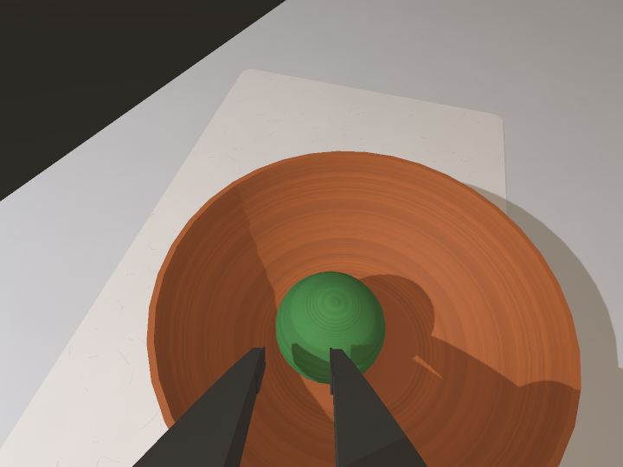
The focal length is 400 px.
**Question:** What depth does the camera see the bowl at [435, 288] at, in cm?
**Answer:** 24.5cm.

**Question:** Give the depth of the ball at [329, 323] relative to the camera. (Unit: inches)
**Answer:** 7.1in.

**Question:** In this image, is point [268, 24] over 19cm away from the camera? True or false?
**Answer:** True.

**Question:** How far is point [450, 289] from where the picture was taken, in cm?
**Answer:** 24.0cm.

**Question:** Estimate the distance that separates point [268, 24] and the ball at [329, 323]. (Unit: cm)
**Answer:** 39.2cm.

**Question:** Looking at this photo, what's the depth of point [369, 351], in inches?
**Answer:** 7.3in.

